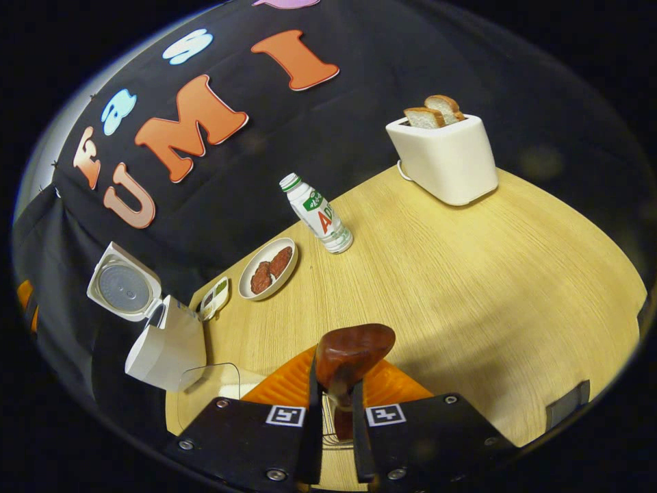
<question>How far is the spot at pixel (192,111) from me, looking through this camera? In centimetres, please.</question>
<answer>About 45.2 cm from the camera.</answer>
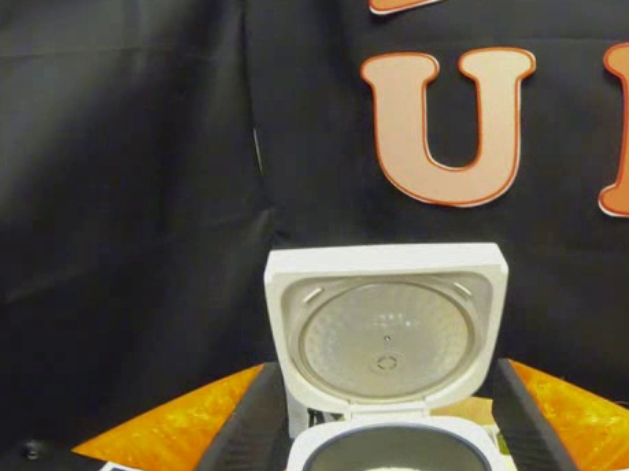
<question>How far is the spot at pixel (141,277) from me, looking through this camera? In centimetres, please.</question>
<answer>About 76.0 cm from the camera.</answer>
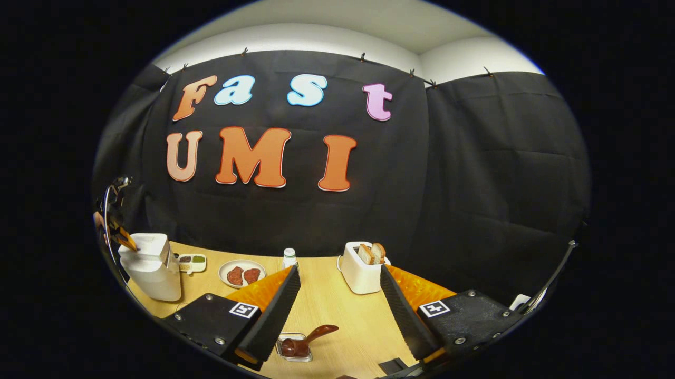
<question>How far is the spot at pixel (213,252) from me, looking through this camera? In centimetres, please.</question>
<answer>About 64.1 cm from the camera.</answer>
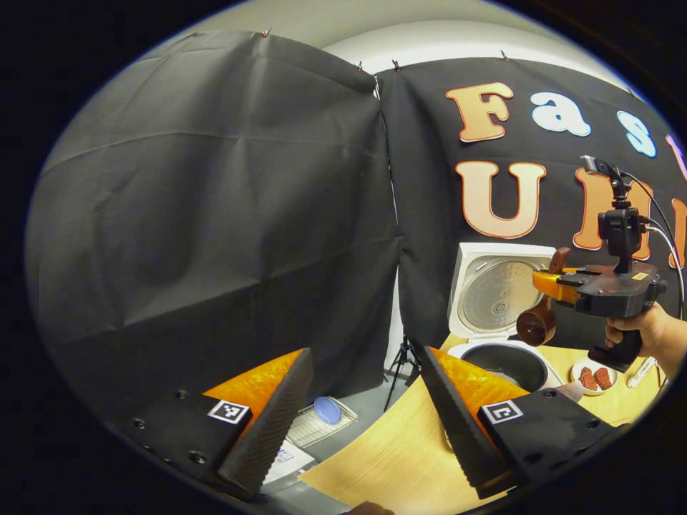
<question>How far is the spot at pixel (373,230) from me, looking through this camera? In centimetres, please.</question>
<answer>About 87.7 cm from the camera.</answer>
